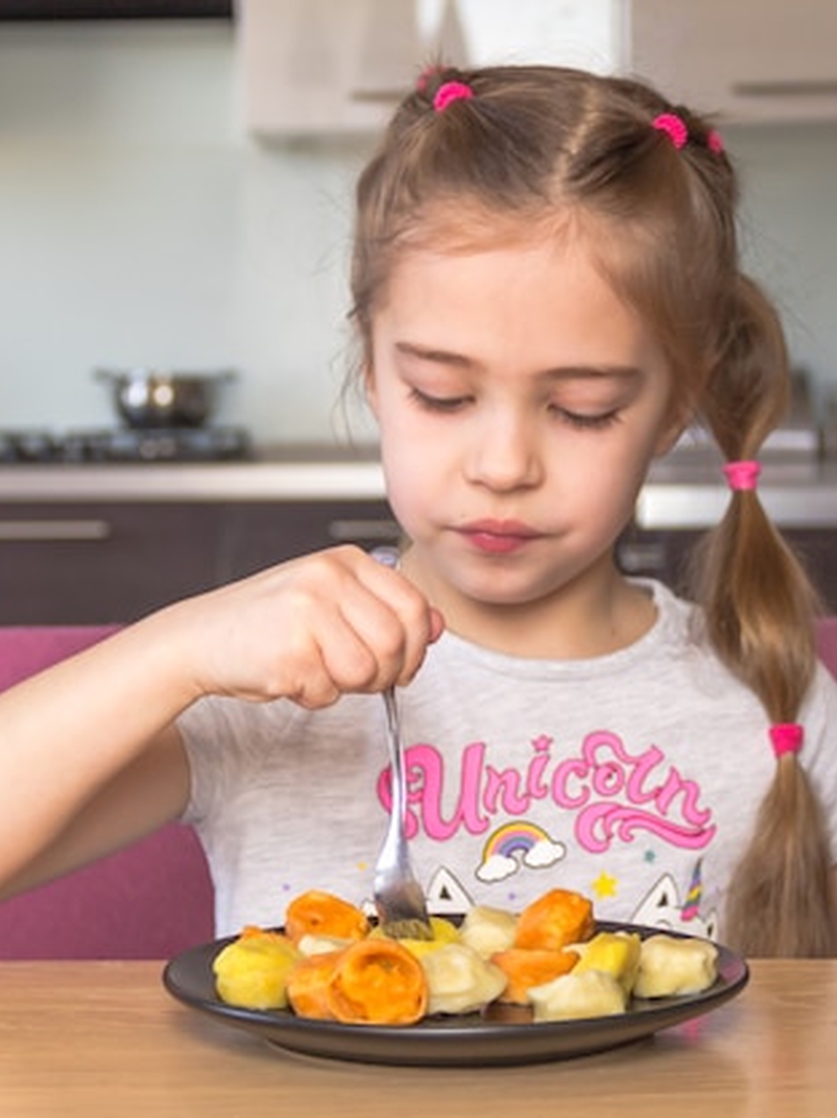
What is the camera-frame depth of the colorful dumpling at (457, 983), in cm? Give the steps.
Edge pixels: (410, 948), (503, 991)
Physical span across the view: about 3.8 cm
Span in pixels = sqrt((503 - 410)^2 + (991 - 948)^2) = 102 px
Focal length: about 2350 px
Distance = focal length * physical span / span in pixels = 2350 * 3.8 / 102 = 87.5 cm
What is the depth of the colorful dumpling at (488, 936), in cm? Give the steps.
Edge pixels: (458, 928), (517, 928)
Physical span across the view: about 2.4 cm
Span in pixels = 517 - 458 = 59 px
Distance = focal length * physical span / span in pixels = 2350 * 2.4 / 59 = 95.6 cm
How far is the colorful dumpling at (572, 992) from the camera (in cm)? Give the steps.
Edge pixels: (529, 1000), (626, 989)
Physical span across the view: about 3.6 cm
Span in pixels = sqrt((626 - 529)^2 + (1000 - 989)^2) = 98 px
Distance = focal length * physical span / span in pixels = 2350 * 3.6 / 98 = 86.3 cm
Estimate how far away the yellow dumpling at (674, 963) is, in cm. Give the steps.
Edge pixels: (636, 967), (716, 966)
Physical span across the view: about 3.1 cm
Span in pixels = sqrt((716 - 636)^2 + (967 - 966)^2) = 80 px
Distance = focal length * physical span / span in pixels = 2350 * 3.1 / 80 = 91.1 cm
